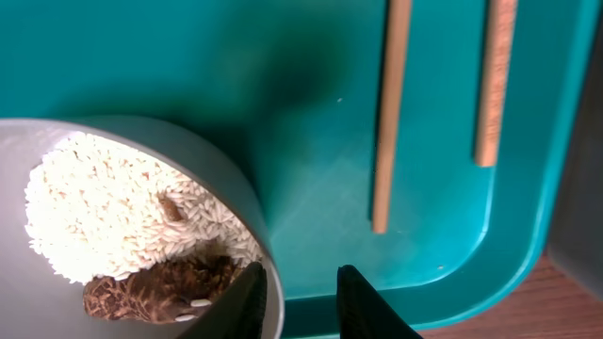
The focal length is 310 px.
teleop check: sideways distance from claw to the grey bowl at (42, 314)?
10.8 centimeters to the left or so.

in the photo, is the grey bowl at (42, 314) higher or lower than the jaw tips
In the photo, the grey bowl at (42, 314) appears lower than the jaw tips.

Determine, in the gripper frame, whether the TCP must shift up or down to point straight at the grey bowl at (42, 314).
The gripper should go down.

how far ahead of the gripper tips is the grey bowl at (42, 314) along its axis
I'd say 1.7 centimeters.

